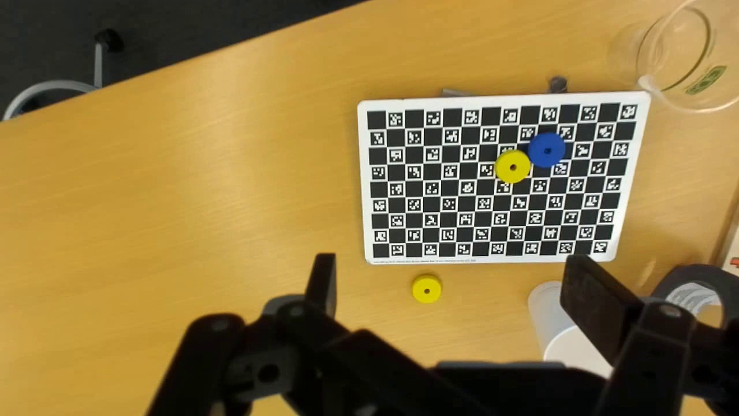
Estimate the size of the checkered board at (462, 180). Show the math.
Real span ≈ 30.0 cm
Edges: (361, 184), (632, 175)
Span in pixels = √((632 - 361)² + (184 - 175)²) = 271 px
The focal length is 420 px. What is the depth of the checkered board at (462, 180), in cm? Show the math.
Distance from the camera = focal length × real span / span in pixels = 420 × 30.0 / 271 = 46.5 cm
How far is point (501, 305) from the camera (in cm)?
54.5
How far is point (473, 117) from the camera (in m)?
0.449
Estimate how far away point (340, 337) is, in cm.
9.7
